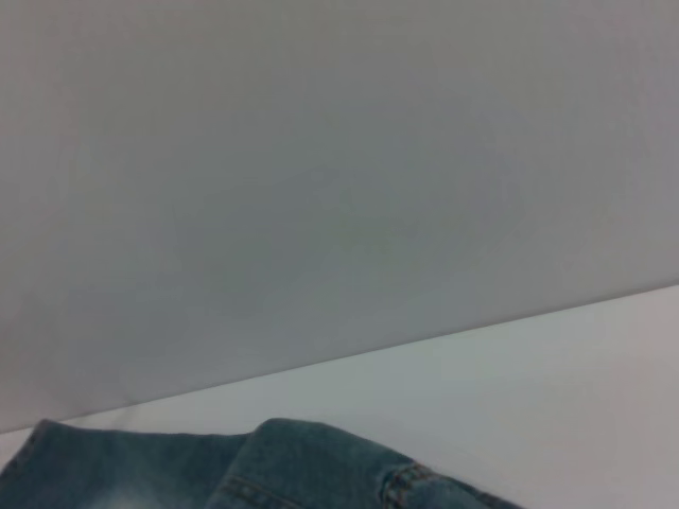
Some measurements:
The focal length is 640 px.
Range to the surface at x=183, y=98? Round it.
13 inches
40 inches: is the surface at x=13, y=335 farther than that from the camera? True or false?
False
What depth does the camera see the surface at x=518, y=455 at? Round it.
11 inches
Estimate the camera's range to the surface at x=551, y=150. Round it.
12 inches
